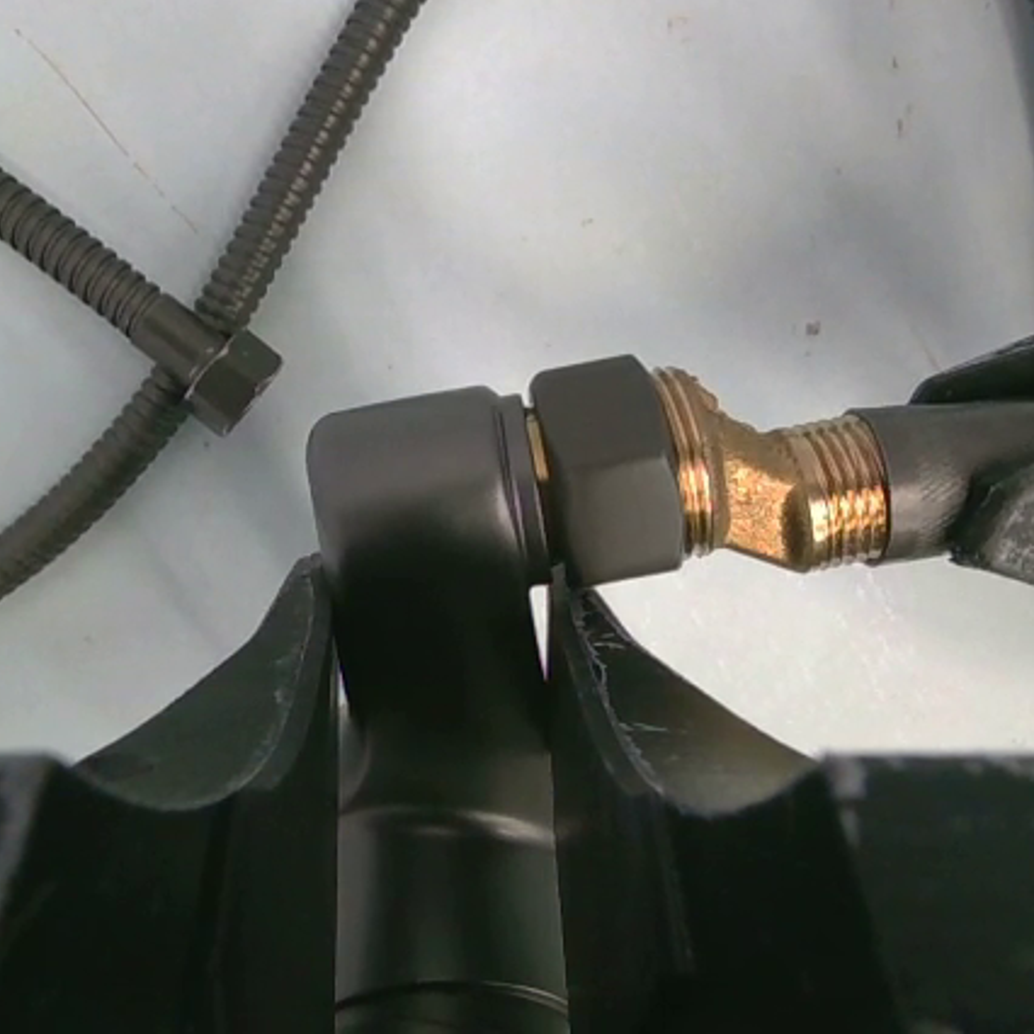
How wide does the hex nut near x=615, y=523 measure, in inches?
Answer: 0.6 in
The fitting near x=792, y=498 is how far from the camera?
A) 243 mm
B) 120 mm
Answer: B
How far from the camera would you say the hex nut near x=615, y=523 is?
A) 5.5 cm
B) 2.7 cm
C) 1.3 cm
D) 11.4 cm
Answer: D
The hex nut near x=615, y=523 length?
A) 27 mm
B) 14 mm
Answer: A
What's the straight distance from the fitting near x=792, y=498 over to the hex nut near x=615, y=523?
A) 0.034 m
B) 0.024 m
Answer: B
